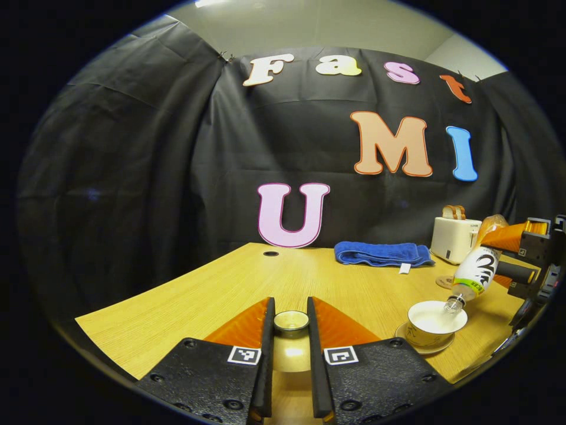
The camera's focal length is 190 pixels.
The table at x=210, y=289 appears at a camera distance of 0.313 meters.
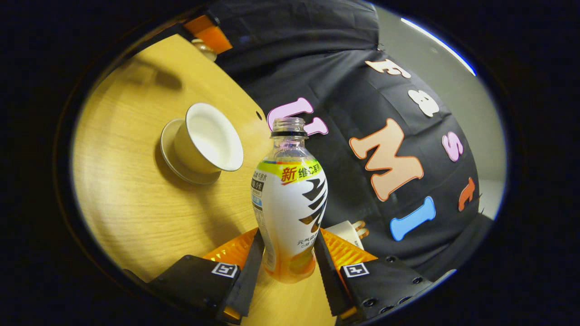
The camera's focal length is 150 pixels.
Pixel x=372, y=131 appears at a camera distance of 0.653 meters.
